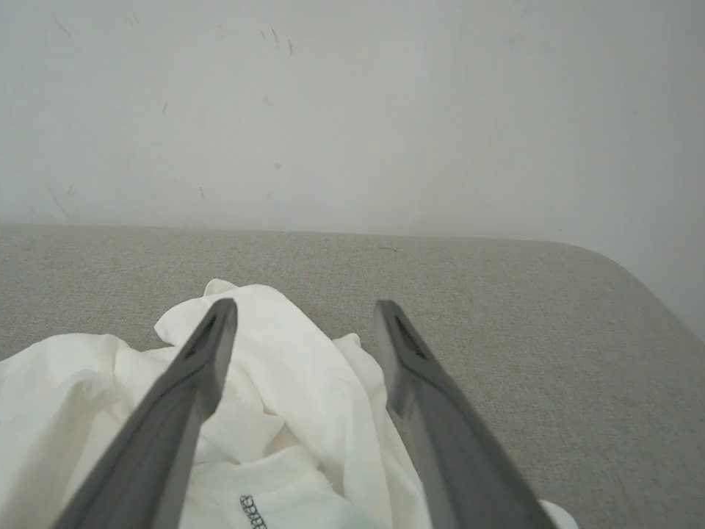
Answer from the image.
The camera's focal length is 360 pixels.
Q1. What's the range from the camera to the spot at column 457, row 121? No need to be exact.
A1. ~0.50 meters.

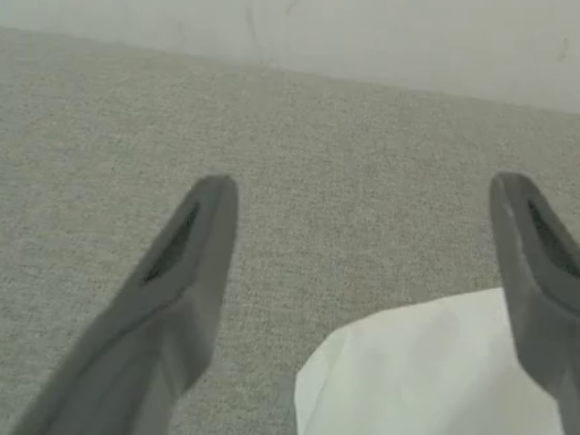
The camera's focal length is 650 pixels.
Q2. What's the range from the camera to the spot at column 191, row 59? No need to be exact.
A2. ~0.39 meters.

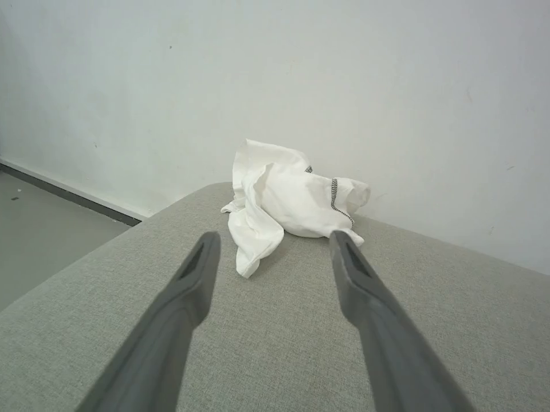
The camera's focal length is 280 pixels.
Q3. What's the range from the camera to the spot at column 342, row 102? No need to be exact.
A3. ~0.56 meters.

